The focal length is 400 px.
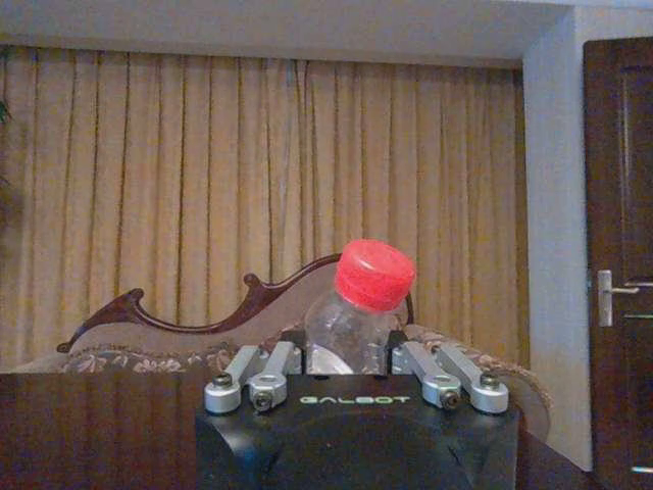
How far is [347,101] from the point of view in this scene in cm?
257.4

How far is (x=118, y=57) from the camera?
244.8 cm

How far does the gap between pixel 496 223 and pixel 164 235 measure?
2.10 metres

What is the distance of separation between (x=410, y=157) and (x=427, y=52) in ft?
2.03

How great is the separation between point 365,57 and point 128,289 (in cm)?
202.4

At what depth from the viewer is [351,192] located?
2.54 m

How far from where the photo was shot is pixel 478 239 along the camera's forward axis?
2581 mm

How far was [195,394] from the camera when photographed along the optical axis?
26.35 inches

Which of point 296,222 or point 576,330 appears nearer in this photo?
point 576,330

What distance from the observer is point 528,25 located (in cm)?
200.0

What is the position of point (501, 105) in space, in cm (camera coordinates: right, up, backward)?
(119.2, 94.9, -263.9)

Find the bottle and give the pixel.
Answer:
[359,307]

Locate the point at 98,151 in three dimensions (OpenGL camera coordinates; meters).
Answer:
(-1.364, 0.589, -2.414)

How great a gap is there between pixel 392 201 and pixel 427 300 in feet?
2.21

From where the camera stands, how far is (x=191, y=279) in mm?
2432

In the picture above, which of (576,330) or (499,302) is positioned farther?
(499,302)

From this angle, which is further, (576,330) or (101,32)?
(101,32)

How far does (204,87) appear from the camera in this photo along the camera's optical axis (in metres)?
2.48
